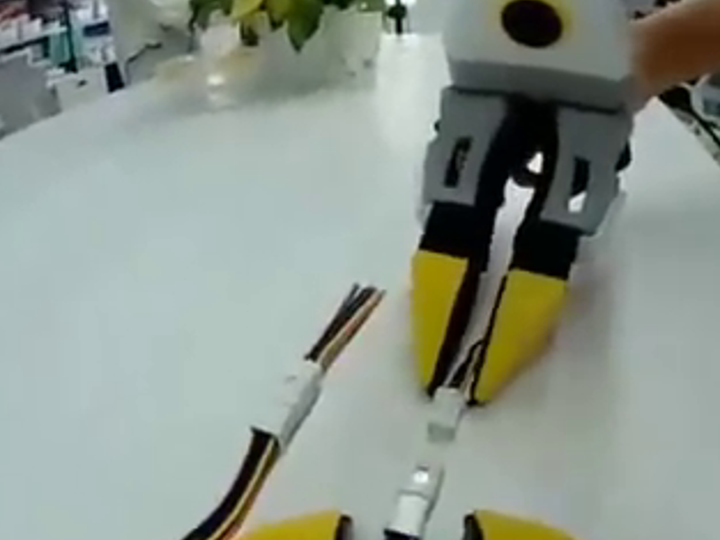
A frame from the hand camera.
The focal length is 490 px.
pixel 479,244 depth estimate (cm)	18
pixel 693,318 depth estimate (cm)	19
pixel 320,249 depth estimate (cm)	27
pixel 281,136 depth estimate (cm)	48
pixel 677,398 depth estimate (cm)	15
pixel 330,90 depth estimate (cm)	69
